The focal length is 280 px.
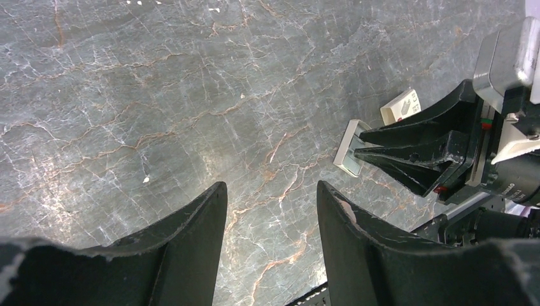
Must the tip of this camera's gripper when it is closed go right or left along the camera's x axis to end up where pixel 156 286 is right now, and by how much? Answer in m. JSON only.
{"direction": "left", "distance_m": 0.024}

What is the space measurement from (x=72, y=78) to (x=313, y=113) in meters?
0.205

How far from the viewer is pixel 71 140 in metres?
0.185

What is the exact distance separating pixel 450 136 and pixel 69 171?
262 millimetres

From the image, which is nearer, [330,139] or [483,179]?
[483,179]

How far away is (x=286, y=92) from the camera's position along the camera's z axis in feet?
0.882

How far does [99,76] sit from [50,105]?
1.39 inches

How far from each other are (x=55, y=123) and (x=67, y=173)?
0.033 m

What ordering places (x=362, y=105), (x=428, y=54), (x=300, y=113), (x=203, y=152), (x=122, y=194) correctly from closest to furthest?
(x=122, y=194) < (x=203, y=152) < (x=300, y=113) < (x=362, y=105) < (x=428, y=54)

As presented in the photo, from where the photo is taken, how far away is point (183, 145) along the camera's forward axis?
223 millimetres

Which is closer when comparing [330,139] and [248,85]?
[248,85]

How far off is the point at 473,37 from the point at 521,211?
331 millimetres

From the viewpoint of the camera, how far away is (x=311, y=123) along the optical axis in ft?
0.935

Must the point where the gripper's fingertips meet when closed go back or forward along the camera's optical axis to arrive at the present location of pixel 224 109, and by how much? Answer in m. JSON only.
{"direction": "forward", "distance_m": 0.089}

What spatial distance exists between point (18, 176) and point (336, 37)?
0.297m

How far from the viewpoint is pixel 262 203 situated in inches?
10.22

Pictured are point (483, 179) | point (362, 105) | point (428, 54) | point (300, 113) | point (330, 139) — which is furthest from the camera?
point (428, 54)

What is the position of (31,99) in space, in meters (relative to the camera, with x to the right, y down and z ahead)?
(-0.155, -0.035, 0.174)

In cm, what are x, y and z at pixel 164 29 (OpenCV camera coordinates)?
(-8.5, -9.6, 21.2)

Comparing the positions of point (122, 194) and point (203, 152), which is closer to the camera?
point (122, 194)

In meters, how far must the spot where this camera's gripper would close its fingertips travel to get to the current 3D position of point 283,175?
0.121

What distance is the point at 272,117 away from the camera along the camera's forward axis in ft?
0.859

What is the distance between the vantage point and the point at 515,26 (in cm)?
14.4

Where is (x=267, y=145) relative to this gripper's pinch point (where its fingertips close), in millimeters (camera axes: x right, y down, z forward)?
(-4, -27, 111)

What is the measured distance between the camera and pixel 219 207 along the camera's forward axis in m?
0.128

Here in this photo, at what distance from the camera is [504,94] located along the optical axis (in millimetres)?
140

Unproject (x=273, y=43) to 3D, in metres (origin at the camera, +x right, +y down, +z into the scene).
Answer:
(-0.001, -0.104, 0.260)
